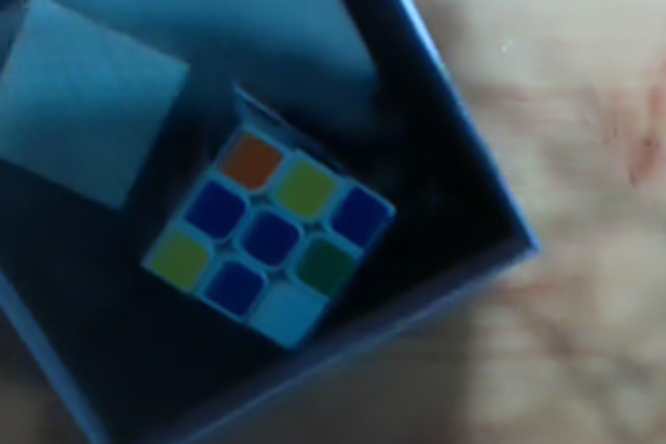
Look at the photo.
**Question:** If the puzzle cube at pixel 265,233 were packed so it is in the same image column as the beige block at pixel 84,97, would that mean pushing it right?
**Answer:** No

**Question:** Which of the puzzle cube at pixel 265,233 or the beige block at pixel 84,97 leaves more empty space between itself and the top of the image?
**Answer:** The puzzle cube

